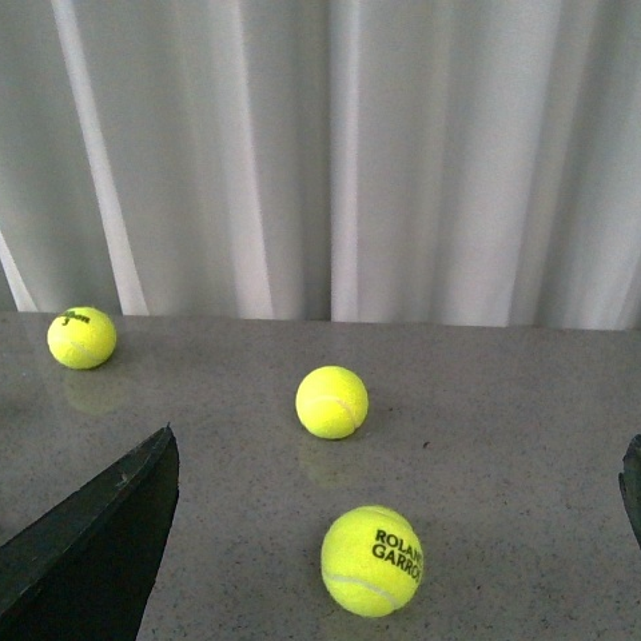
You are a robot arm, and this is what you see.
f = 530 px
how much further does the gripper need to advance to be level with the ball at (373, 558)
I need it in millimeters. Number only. 134
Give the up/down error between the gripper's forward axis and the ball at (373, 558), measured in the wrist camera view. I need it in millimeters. 216 down
